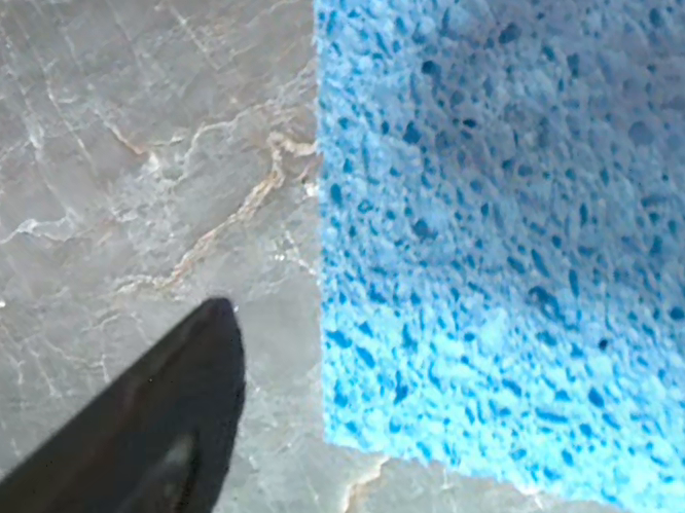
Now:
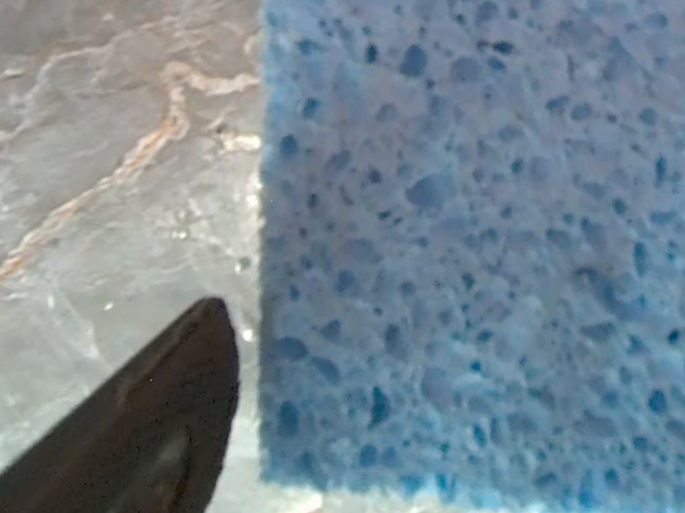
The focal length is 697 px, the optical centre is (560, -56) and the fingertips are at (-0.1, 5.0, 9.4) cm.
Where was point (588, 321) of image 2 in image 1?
[540, 330]
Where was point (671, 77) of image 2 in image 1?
[584, 145]
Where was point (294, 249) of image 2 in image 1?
[341, 266]
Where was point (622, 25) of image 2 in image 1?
[548, 107]
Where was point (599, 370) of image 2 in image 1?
[551, 369]
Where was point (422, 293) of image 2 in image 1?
[425, 302]
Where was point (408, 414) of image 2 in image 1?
[420, 395]
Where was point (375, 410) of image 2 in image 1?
[398, 390]
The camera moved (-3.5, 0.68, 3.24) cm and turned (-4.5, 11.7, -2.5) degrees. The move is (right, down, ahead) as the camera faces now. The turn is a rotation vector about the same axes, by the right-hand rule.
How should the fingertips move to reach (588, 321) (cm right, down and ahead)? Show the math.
Same point in image 1: (540, 330)
Lens distortion: small
With the camera's turn undone = (540, 330) rotated by (4.5, -11.7, 2.5) degrees = (383, 267)
Shift in x = 383 - 588 = -205 px
Pixels from centre = 383 - 560 = -177 px
Depth = (focal length * move right - pixels from centre * move ahead) / shift = (697 * (-3.5) - (-177) * 3.24) / (-205) = (-2439.5 - (-573.48)) / (-205) = -1866.02 / (-205) = 9.1 cm
Right of the camera ~ 0.4 cm
Down from the camera ~ 4.6 cm
Offset = (right, down, depth) - fingertips = (0.4, 4.6, 9.1) - (-0.1, 5.0, 9.4) = (0.5, -0.4, -0.3) cm
If I closed now, would that point be between the fingertips? yes
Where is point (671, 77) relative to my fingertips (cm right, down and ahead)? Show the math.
Same point in image 1: (584, 145)
Lens distortion: small
With the camera's turn undone = (584, 145) rotated by (4.5, -11.7, 2.5) degrees = (434, 87)
Shift in x = 434 - 671 = -237 px
Pixels from centre = 434 - 560 = -126 px
Depth = (focal length * move right - pixels from centre * move ahead) / shift = (697 * (-3.5) - (-126) * 3.24) / (-237) = (-2439.5 - (-408.24)) / (-237) = -2031.26 / (-237) = 8.6 cm
Right of the camera = (x - centre x) * depth / focal length = (671 - 560) * 8.6 / 697 = 1.4 cm
Down from the camera = (y - centre y) * depth / focal length = (77 - (-56)) * 8.6 / 697 = 1.6 cm
Offset = (right, down, depth) - fingertips = (1.4, 1.6, 8.6) - (-0.1, 5.0, 9.4) = (1.5, -3.4, -0.8) cm
If I closed now, would that point be between the fingertips? no
